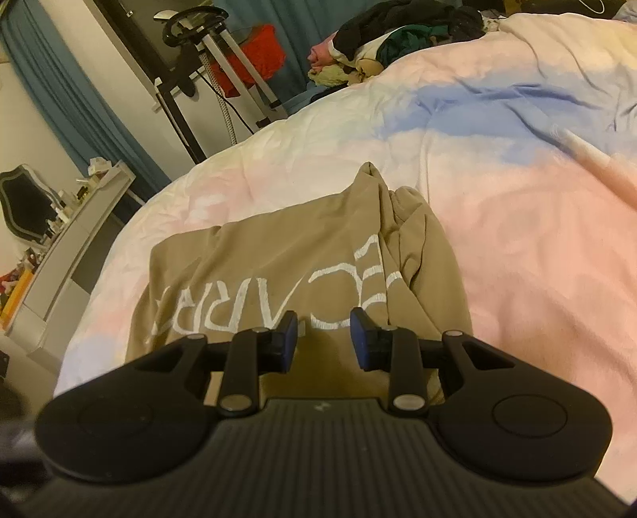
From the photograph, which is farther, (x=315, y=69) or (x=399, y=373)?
(x=315, y=69)

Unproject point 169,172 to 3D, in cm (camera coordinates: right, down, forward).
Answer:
(-103.6, -51.7, 175.3)

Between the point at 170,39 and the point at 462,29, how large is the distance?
3.240ft

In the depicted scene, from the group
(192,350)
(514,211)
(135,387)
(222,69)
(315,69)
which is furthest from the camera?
(315,69)

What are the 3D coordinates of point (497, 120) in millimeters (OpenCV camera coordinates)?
(182, -136, 252)

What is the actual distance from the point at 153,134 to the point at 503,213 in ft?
6.45

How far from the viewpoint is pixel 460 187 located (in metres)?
0.23

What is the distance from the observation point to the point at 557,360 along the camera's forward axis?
119mm

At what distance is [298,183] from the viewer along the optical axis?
33.4 centimetres

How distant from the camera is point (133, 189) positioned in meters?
1.57

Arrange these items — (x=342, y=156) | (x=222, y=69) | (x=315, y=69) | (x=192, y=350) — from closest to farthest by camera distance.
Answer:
(x=192, y=350)
(x=342, y=156)
(x=222, y=69)
(x=315, y=69)

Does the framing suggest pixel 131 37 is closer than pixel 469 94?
No

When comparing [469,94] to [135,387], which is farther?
[469,94]

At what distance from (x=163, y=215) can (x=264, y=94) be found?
0.79 m

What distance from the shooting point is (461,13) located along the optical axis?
758mm

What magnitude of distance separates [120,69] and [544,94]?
6.576 ft

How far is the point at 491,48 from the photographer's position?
0.33 metres

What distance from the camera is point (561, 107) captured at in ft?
0.73

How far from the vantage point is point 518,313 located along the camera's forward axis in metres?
0.15

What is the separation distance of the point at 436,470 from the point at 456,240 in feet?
0.60

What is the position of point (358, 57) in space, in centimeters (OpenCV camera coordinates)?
(12.3, -68.6, 89.9)

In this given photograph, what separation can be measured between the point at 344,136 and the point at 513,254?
10.18 inches

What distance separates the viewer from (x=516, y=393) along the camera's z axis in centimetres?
5.4
